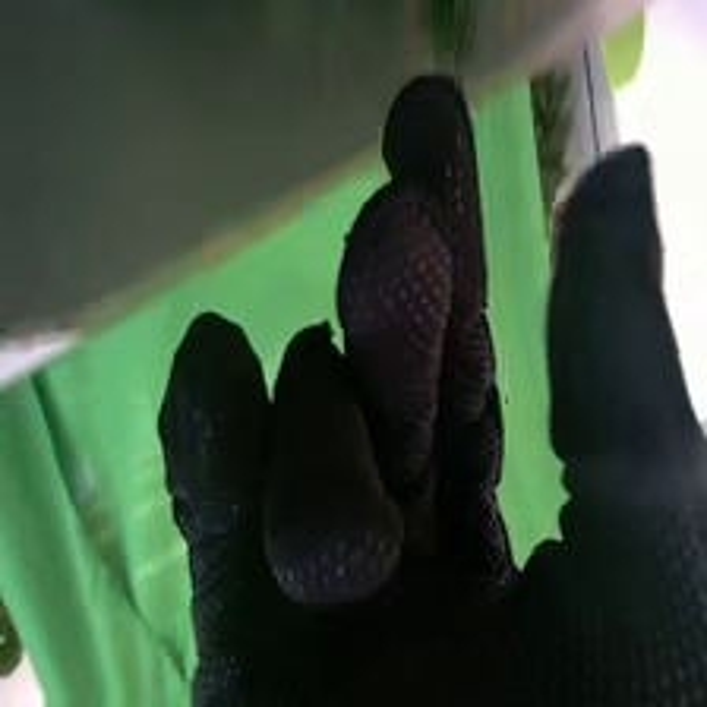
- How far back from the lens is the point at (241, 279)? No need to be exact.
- Approx. 46 inches
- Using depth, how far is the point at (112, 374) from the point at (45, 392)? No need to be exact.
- Approx. 8 inches
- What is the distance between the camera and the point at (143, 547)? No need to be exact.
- Approx. 48 inches
